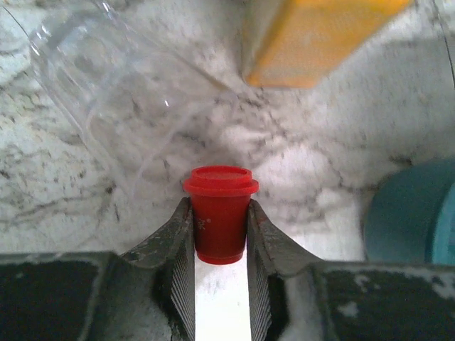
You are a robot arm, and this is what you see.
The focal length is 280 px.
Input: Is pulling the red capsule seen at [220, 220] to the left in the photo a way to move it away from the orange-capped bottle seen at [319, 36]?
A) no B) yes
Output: B
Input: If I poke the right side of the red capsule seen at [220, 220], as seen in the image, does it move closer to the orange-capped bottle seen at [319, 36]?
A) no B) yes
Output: A
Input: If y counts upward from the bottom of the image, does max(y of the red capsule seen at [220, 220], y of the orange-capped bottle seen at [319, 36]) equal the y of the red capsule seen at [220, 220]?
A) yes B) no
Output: B
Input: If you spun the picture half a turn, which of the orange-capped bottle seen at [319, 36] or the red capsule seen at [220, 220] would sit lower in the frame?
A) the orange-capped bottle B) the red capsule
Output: A
